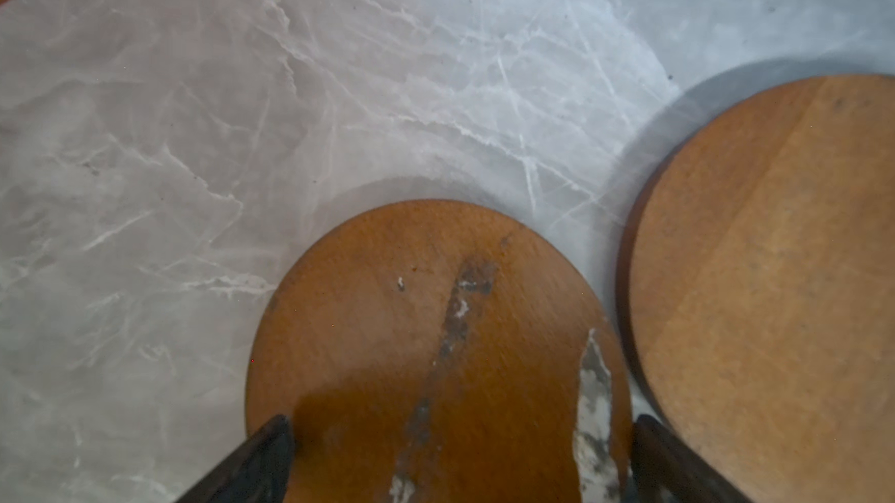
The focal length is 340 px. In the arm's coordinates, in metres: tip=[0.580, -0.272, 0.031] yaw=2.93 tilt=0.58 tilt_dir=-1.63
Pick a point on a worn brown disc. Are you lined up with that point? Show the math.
Worn brown disc: at (439, 362)
Spot straight below the gripper: (460, 438)
Error right in the image ~ -0.006 m
Error up in the image ~ 0.018 m
Image right, in the arm's axes = (cos(yaw), sin(yaw)) = (cos(2.93), sin(2.93)) = (-0.978, 0.210)
Image up, in the arm's axes = (-sin(yaw), cos(yaw)) = (-0.210, -0.978)
Move = error right * image right + error up * image up = -0.006 * (-0.978, 0.210) + 0.018 * (-0.210, -0.978) = (0.002, -0.019) m
Target = tip + move = (0.580, -0.272) + (0.002, -0.019) = (0.582, -0.291) m
Distance to move = sqrt(0.002**2 + (-0.019)**2) = 0.019 m
Lined up (within 0.02 m)? 0.019 < 0.02, so yes
